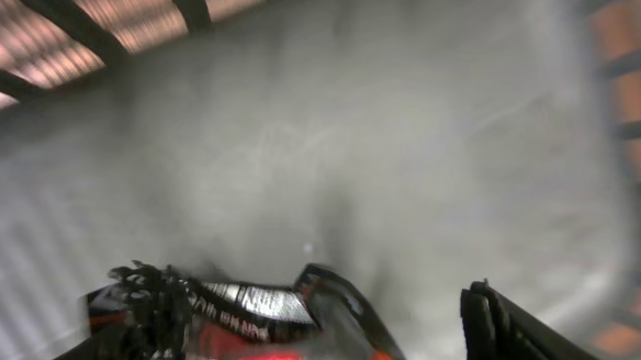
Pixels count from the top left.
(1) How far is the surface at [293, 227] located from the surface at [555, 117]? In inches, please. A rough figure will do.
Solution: 6 in.
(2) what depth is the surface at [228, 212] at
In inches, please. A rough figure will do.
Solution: 7 in.
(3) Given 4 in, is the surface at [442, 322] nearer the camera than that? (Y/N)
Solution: N.
